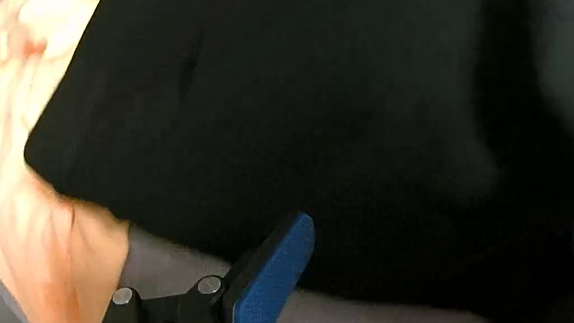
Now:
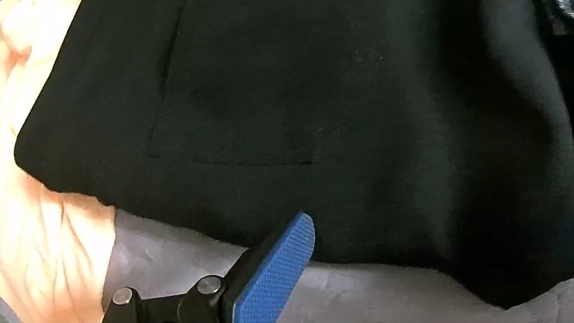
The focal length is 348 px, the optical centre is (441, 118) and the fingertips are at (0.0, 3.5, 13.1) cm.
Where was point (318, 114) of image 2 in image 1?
[349, 141]
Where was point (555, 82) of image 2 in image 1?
out of view
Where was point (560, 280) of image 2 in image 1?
out of view
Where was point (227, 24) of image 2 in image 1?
[258, 37]
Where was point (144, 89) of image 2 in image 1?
[163, 96]
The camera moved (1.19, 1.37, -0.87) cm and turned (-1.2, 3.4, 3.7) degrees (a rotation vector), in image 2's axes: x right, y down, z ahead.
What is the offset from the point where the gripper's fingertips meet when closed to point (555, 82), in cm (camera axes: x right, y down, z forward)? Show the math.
Match in image 1: out of view, so can't triangulate
Estimated depth ≈ 17.0 cm
Right of the camera ≈ 5.8 cm
Down from the camera ≈ -1.8 cm
Offset = (right, down, depth) - fingertips = (5.8, -1.8, 17.0) - (0.0, 3.5, 13.1) = (5.8, -5.3, 3.9) cm
Between the fingers? no
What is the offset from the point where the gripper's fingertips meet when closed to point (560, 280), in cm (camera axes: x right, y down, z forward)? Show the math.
Match in image 1: out of view, so can't triangulate
Estimated depth ≈ 14.9 cm
Right of the camera ≈ 5.8 cm
Down from the camera ≈ 7.9 cm
Offset = (right, down, depth) - fingertips = (5.8, 7.9, 14.9) - (0.0, 3.5, 13.1) = (5.8, 4.4, 1.8) cm
Between the fingers? no
